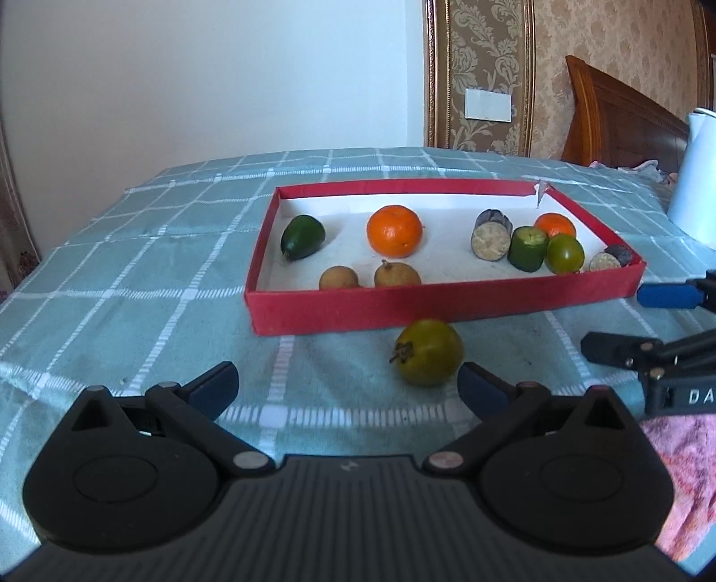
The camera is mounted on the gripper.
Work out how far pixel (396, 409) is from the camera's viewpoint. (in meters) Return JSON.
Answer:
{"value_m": 0.151}
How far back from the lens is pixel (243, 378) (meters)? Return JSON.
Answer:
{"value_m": 0.168}
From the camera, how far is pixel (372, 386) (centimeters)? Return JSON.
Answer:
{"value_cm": 16.4}
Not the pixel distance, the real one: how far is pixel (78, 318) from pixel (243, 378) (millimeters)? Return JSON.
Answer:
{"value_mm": 173}
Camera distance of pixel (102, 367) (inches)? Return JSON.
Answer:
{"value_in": 6.6}
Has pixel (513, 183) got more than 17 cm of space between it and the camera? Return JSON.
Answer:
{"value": true}
